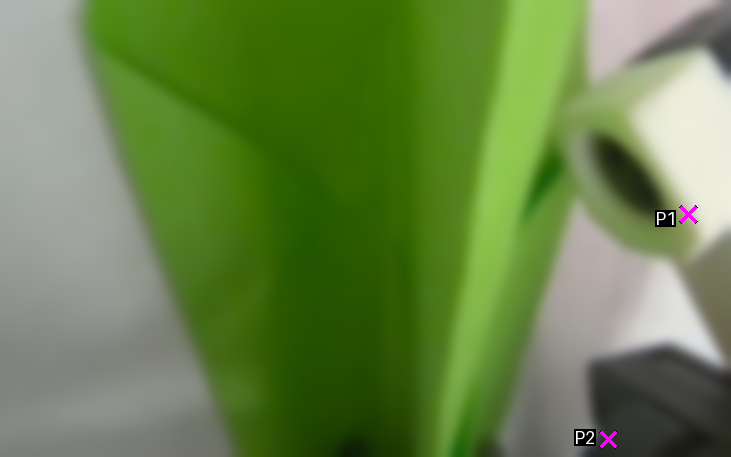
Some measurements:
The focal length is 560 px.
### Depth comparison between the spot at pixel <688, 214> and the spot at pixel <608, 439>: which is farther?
the spot at pixel <608, 439>

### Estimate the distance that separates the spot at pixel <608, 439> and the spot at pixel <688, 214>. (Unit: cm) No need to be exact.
My estimate is 6 centimeters.

